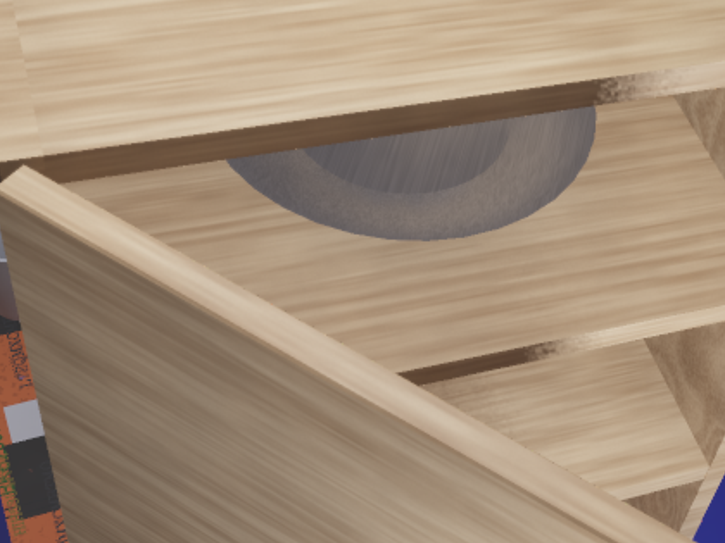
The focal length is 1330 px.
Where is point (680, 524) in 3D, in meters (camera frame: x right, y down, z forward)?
(0.197, 0.157, 0.808)

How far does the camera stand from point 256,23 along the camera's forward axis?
48.5 centimetres

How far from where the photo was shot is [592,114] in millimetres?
679

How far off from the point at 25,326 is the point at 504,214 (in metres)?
0.244

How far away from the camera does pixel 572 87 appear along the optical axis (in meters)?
0.478

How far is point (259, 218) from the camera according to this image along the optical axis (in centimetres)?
64.2

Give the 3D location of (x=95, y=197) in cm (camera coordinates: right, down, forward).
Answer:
(-12.5, -3.5, 64.5)

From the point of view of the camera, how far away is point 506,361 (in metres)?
0.606

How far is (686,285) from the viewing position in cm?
63.1

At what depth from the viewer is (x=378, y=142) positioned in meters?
0.675

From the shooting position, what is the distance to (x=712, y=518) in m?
0.935

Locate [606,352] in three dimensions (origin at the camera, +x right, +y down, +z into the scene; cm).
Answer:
(14.9, 5.0, 80.6)

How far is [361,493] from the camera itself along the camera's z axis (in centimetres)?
41.7
